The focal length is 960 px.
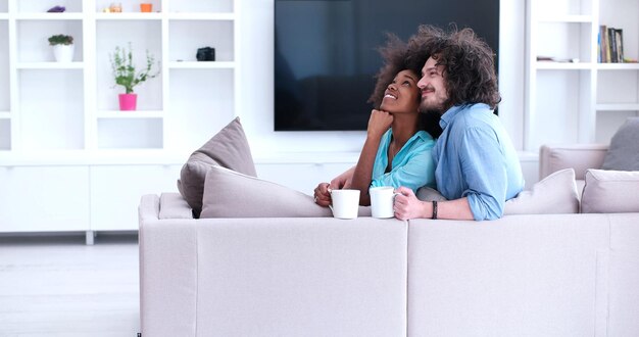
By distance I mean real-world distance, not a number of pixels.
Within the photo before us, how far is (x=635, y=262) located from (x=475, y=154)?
1.82ft

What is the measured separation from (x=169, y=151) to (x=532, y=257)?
3.65m

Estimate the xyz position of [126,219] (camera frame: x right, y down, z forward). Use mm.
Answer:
(-1155, 302, 5754)

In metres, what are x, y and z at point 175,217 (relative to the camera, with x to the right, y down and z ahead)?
(-0.40, 0.13, 2.64)

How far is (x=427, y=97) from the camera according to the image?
2945mm

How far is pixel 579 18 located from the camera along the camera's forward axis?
20.4 ft

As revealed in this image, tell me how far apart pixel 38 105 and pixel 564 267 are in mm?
4250

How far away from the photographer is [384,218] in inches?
104

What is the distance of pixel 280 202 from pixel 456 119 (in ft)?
1.86

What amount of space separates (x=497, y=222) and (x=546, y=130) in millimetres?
4013

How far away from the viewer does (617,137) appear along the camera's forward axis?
17.7ft

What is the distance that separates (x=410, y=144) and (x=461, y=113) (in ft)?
1.06

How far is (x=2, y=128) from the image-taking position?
20.1 ft

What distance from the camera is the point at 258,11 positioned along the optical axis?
6152 millimetres

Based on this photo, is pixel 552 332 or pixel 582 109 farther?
pixel 582 109

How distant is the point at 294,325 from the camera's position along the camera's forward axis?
104 inches

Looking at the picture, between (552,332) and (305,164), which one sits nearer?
(552,332)

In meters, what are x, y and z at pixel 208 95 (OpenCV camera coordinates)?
(-0.71, -0.47, 6.20)

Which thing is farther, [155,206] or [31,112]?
[31,112]

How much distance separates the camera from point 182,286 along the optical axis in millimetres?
2559

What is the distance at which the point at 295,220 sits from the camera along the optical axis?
262cm
